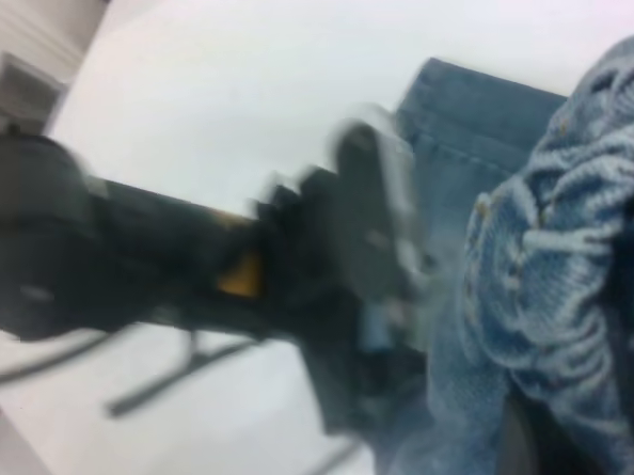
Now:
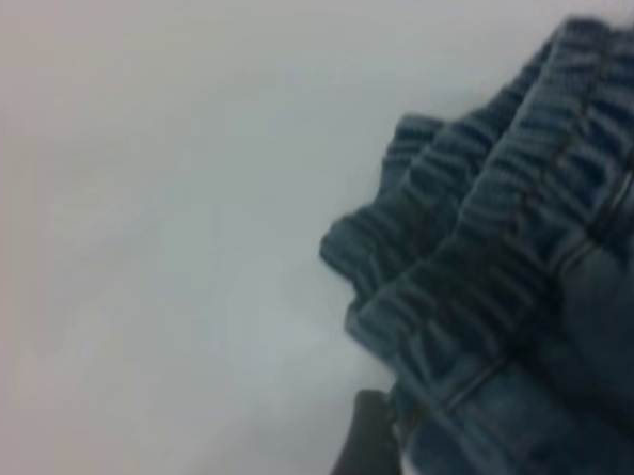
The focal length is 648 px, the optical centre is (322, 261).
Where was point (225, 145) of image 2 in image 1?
[249, 204]
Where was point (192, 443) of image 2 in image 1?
[212, 373]
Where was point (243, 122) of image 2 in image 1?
[260, 191]
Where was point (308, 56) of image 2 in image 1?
[297, 156]
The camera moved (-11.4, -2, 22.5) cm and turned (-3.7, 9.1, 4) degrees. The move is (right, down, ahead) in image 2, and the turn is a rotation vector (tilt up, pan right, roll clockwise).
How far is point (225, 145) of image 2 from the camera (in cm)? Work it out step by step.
Match in image 1: (249, 204)
Lens distortion: small
With the camera's turn undone = (249, 204) rotated by (3.7, -9.1, -4) degrees = (135, 168)
Parallax in x = 135 − 225 = -90 px
Pixels from centre = 135 − 322 = -187 px
Depth = (focal length × move right − pixels from centre × move ahead) ÷ parallax = (648 × (-11.4) − (-187) × 22.5) ÷ (-90) = (-7387.2 − (-4207.5)) ÷ (-90) = -3179.7 ÷ (-90) = 35.3 cm
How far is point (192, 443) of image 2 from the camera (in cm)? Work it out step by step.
Match in image 1: (212, 373)
Lens distortion: small
With the camera's turn undone = (212, 373) rotated by (3.7, -9.1, -4) degrees = (111, 345)
Parallax in y = 345 − 443 = -98 px
Pixels from centre = 345 − 261 = 84 px
Depth = (focal length × move down − pixels from centre × move ahead) ÷ parallax = (648 × (-2) − 84 × 22.5) ÷ (-98) = (-1296 − 1890) ÷ (-98) = -3186 ÷ (-98) = 32.5 cm
